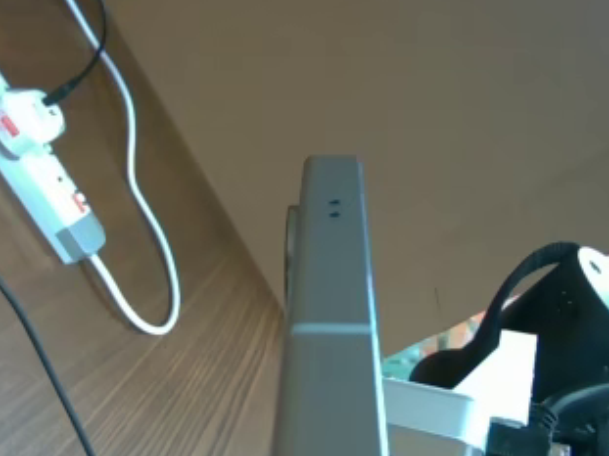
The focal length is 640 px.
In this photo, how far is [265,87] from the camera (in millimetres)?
932

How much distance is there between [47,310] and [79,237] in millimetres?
76

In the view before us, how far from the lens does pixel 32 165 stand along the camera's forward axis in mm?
555

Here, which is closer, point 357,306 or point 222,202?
point 357,306

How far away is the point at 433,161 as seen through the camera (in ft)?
3.016

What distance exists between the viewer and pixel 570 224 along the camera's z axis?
0.913 metres

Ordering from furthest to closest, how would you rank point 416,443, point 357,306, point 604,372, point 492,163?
point 492,163
point 604,372
point 416,443
point 357,306

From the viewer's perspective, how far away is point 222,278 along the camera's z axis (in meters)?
0.870

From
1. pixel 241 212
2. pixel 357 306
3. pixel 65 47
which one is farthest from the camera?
pixel 241 212

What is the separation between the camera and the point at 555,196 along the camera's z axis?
0.906 m

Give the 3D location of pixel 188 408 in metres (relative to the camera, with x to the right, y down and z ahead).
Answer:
(-0.118, 0.185, 0.644)

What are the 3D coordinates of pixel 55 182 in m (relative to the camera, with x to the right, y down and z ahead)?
(-0.221, -0.039, 0.576)

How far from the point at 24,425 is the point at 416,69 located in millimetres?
670

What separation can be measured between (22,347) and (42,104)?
0.676 ft

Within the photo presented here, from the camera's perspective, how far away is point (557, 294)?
237 mm

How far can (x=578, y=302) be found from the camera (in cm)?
22.8

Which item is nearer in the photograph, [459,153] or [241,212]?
[459,153]

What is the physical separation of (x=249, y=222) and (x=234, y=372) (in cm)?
29.1

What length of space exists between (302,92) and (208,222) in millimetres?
229

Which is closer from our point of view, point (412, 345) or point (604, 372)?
point (604, 372)

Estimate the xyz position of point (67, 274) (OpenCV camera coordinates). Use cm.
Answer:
(-21.0, 4.2, 57.0)

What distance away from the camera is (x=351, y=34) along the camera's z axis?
891 mm

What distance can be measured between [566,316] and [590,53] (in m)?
0.726
